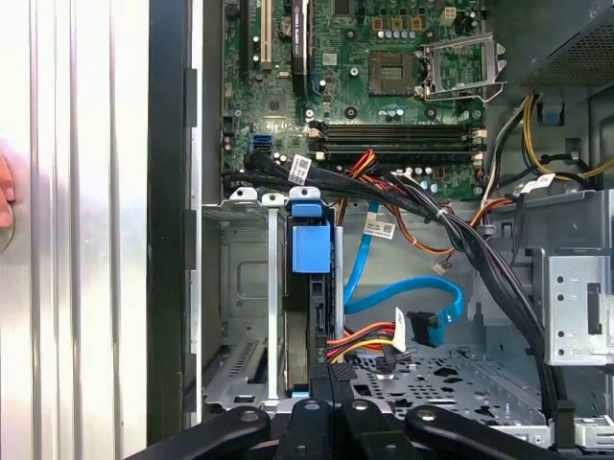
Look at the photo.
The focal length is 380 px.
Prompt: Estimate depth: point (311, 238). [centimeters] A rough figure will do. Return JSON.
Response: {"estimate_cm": 21}

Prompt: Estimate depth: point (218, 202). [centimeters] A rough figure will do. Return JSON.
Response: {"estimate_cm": 35}

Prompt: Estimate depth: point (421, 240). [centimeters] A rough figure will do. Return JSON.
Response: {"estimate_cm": 37}

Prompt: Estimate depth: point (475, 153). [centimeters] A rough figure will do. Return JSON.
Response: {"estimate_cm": 33}

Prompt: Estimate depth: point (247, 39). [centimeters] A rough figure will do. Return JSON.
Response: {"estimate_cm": 35}

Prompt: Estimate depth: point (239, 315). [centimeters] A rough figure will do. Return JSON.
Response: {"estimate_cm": 37}

